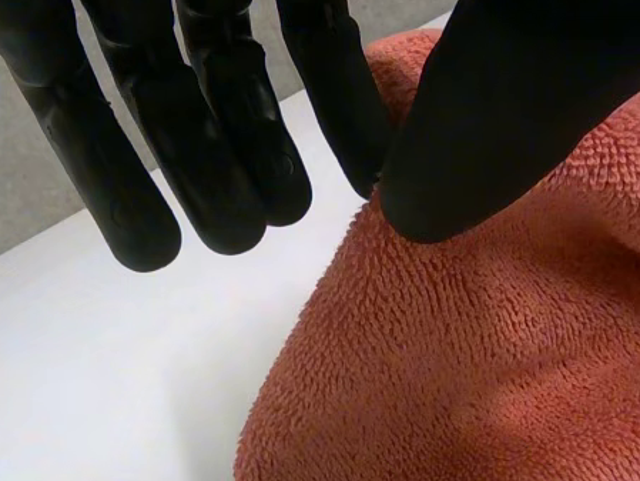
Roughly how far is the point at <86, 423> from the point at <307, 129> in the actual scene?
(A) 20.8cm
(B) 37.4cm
B
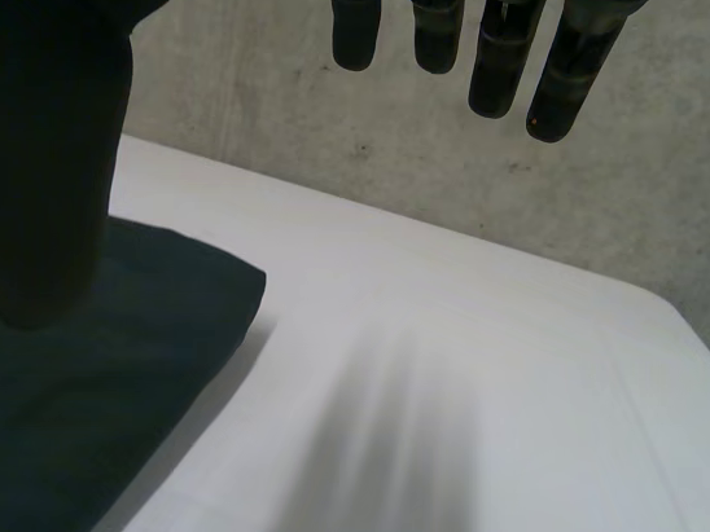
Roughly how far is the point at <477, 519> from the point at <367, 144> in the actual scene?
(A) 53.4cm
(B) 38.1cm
A
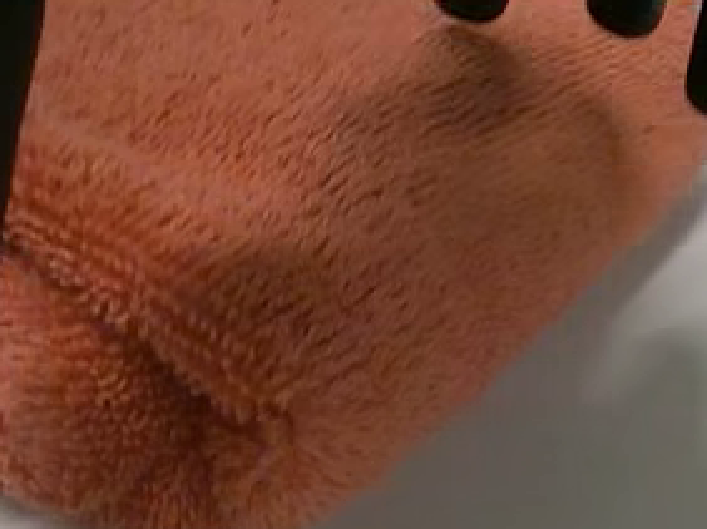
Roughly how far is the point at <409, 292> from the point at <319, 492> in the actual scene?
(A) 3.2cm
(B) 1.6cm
A
